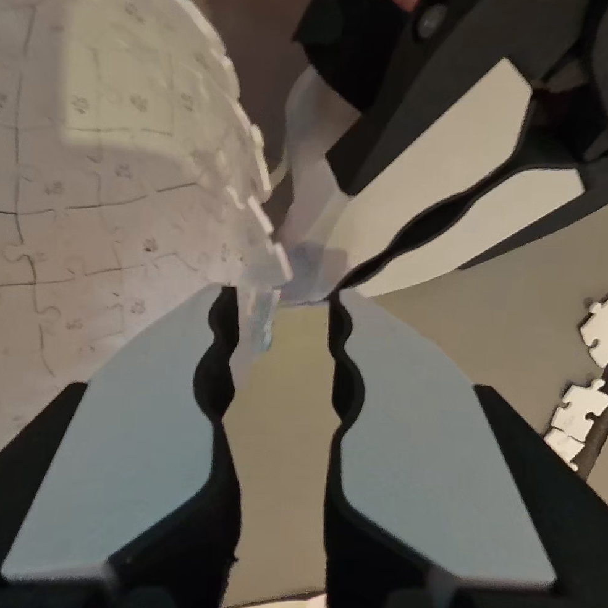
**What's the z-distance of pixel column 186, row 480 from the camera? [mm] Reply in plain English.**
About 72 millimeters.

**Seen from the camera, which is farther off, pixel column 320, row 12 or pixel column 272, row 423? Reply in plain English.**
My answer is pixel column 272, row 423.

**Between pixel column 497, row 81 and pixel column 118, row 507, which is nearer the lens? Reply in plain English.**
It's pixel column 118, row 507.

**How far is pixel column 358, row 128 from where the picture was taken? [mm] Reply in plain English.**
112 millimeters from the camera.

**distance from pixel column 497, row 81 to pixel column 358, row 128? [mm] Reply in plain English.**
Roughly 28 millimeters.

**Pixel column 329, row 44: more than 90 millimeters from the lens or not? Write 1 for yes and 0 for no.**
1

